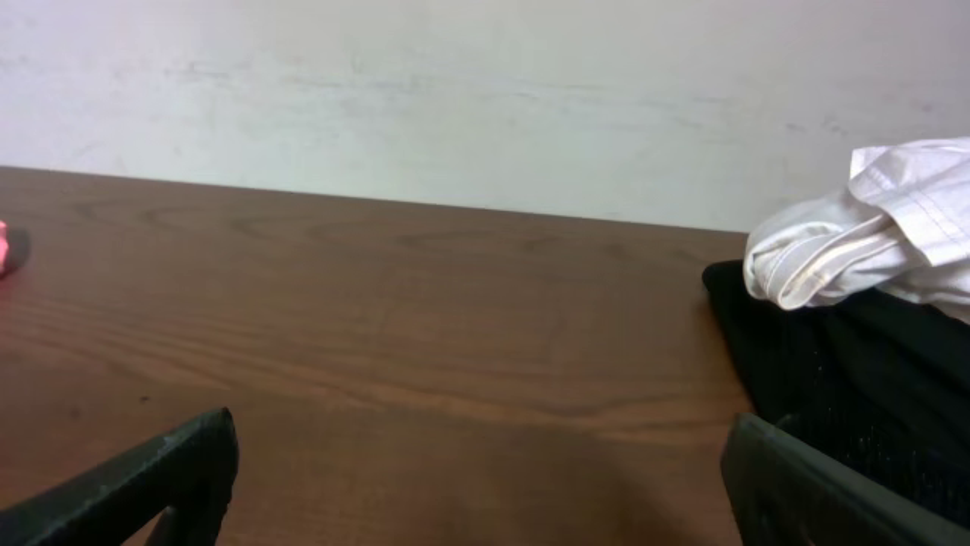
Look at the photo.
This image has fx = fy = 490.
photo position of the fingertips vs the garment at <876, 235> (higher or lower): lower
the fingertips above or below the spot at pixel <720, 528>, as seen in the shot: above
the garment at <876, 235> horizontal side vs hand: right
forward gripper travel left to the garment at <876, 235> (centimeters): 19
